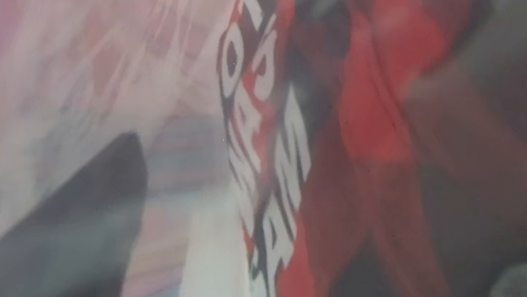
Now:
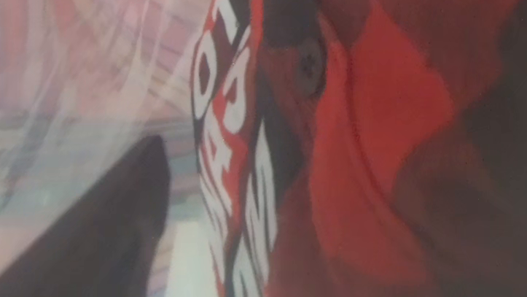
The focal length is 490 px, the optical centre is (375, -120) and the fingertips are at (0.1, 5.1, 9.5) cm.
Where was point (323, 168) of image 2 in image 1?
[352, 103]
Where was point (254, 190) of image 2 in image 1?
[283, 143]
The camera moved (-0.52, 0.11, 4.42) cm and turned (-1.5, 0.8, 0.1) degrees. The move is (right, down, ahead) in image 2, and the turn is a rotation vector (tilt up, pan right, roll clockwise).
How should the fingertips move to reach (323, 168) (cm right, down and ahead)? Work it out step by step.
Match in image 1: (352, 103)
Lens distortion: small
Corrected for the turn = (352, 103) rotated by (1.5, -0.8, -0.1) degrees = (346, 88)
Disparity in y = 88 - 168 = -80 px
Pixels from centre = 88 - (-120) = 208 px
Depth = (focal length · move down - pixels from centre · move ahead) / disparity = (490 · 0.11 - 208 · 4.42) / (-80) = (53.9 - 919.36) / (-80) = -865.46 / (-80) = 10.8 cm
Right of the camera ≈ -1.1 cm
Down from the camera ≈ 5.9 cm
From the fingertips = (right, down, depth) - fingertips = (-1.1, 5.9, 10.8) - (0.1, 5.1, 9.5) = (-1.2, 0.8, 1.3) cm
Is that point where the fingertips would close? maybe
